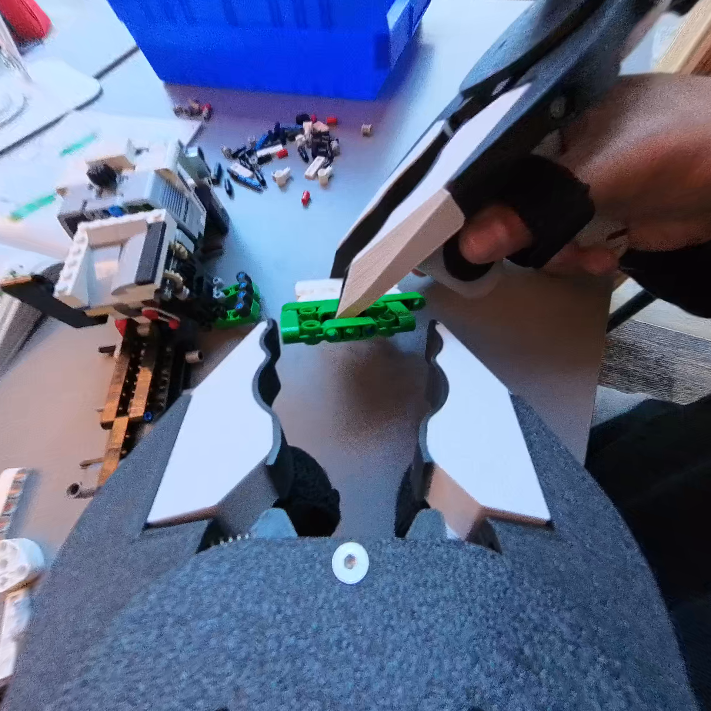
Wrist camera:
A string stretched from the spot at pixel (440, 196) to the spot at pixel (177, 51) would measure 39.9 cm.
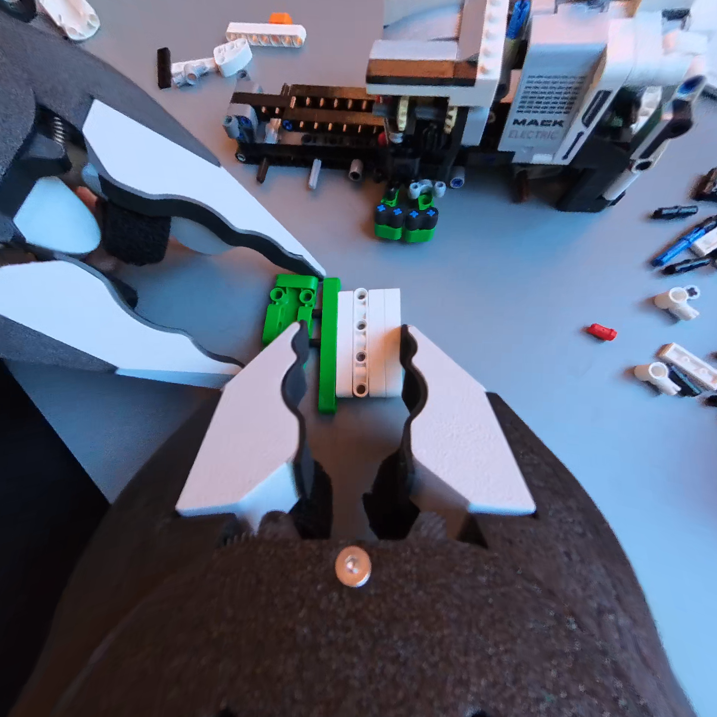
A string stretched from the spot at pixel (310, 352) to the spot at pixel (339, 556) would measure 11.6 cm.
